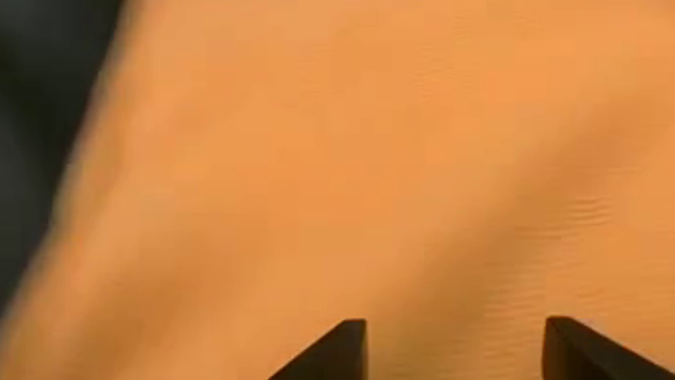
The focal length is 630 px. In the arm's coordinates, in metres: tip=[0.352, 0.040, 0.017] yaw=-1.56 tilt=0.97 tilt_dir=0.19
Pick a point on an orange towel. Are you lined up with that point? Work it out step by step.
Orange towel: at (471, 118)
Where the gripper would land if lowered straight down: (467, 374)
Gap right in the image ~ 0.006 m
Gap up in the image ~ 0.067 m
Image right, in the arm's axes = (cos(yaw), sin(yaw)) = (cos(-1.56), sin(-1.56)) = (0.011, -1.000)
Image up, in the arm's axes = (-sin(yaw), cos(yaw)) = (1.000, 0.011)
Move = gap right * image right + gap up * image up = 0.006 * (0.011, -1.000) + 0.067 * (1.000, 0.011) = (0.067, -0.005) m
Target = tip + move = (0.352, 0.040) + (0.067, -0.005) = (0.419, 0.035) m
Distance to move = sqrt(0.067**2 + (-0.005)**2) = 0.067 m
Lined up (within 0.02 m)? 0.067 >= 0.02, so no
